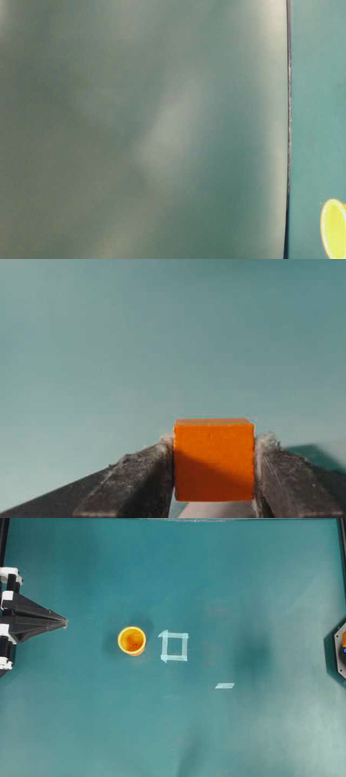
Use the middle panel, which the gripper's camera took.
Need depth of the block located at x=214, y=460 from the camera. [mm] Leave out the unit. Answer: 142
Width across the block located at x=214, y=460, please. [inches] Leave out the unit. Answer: 0.9
